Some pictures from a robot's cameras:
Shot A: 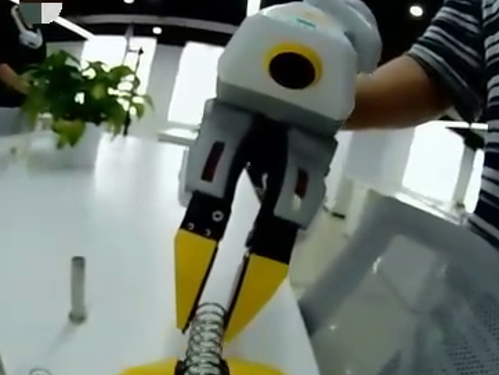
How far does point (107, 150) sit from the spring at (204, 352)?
Around 45.2 in
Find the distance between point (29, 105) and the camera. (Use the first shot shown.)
Around 24.0 in
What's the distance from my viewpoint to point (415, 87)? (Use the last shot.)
Around 11.6 in
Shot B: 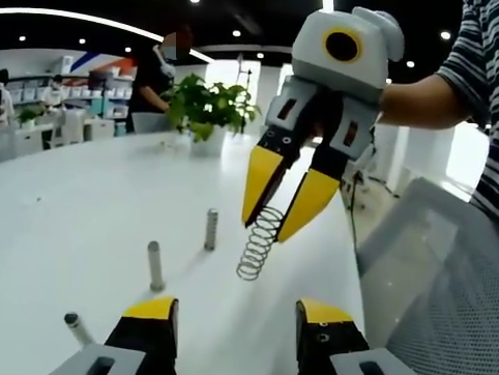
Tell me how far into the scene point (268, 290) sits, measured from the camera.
Around 8.9 in
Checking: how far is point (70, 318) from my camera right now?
Around 3.2 in
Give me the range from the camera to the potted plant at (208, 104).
Around 30.8 in
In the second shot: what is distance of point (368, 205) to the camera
Around 122.1 in
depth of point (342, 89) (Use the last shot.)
Around 6.1 in
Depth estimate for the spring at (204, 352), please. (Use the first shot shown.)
Around 4.1 in
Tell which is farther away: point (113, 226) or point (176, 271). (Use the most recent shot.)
Point (113, 226)
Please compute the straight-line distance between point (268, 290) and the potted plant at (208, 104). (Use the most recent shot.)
Around 28.5 in
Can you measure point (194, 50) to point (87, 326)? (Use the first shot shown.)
Around 189.3 in
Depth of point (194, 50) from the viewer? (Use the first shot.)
Around 170.4 in
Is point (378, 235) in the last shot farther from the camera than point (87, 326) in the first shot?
Yes
